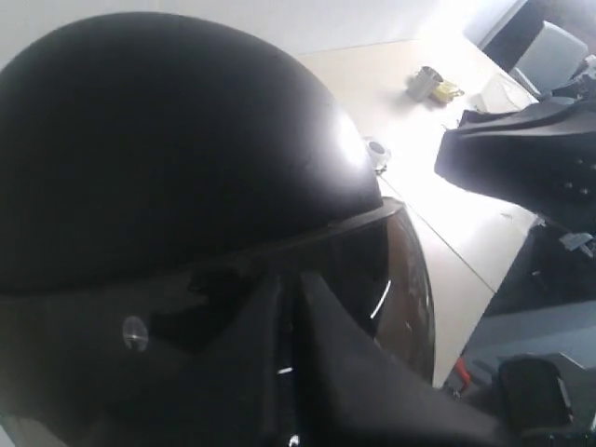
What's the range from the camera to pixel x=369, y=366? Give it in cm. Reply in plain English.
Pixel x=369, y=366 lies at roughly 7.3 cm from the camera.

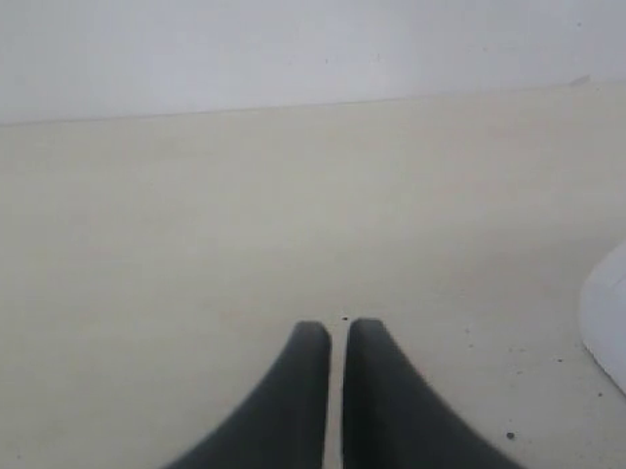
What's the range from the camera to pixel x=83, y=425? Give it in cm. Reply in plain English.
Pixel x=83, y=425 lies at roughly 35.2 cm from the camera.

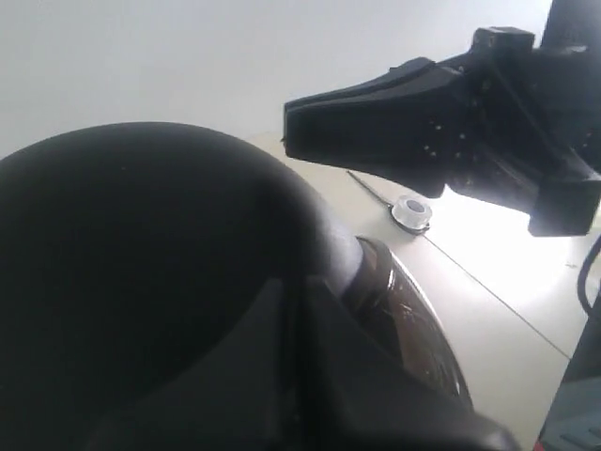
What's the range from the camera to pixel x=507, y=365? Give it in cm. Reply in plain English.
Pixel x=507, y=365 lies at roughly 72.5 cm from the camera.

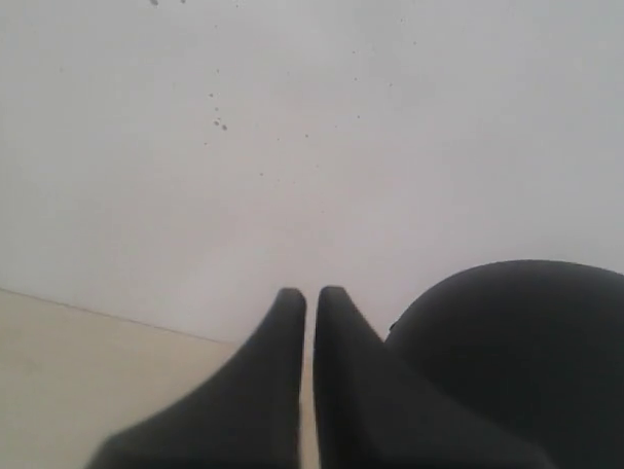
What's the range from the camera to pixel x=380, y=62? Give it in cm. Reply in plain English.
Pixel x=380, y=62 lies at roughly 50.6 cm from the camera.

